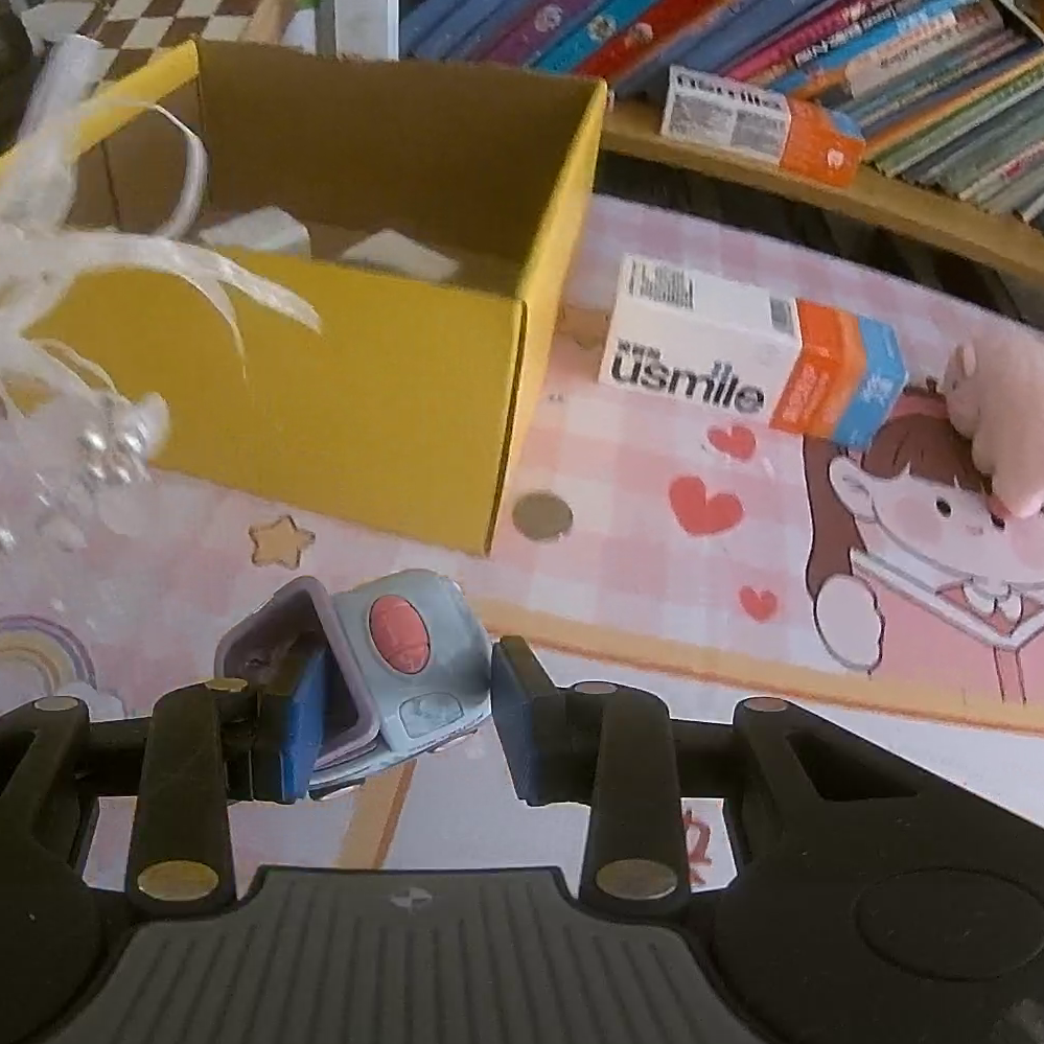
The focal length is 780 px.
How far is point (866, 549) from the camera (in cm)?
30.9
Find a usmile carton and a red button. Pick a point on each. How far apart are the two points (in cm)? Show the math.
Usmile carton: pixel (746, 369), depth ≈ 34.0 cm
Red button: pixel (401, 662), depth ≈ 14.2 cm
Difference in the image plane ≈ 18.0 cm
Depth difference = 34.0 - 14.2 = 19.8 cm
Straight-line distance = √(difference in the image plane² + depth difference²) = √(18.0² + 19.8²) = 26.8 cm
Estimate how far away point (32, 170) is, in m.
0.148
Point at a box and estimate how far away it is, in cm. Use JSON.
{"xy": [391, 411], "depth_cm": 26.0}
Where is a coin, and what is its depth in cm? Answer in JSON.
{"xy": [542, 517], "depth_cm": 31.9}
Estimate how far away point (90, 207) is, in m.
0.362
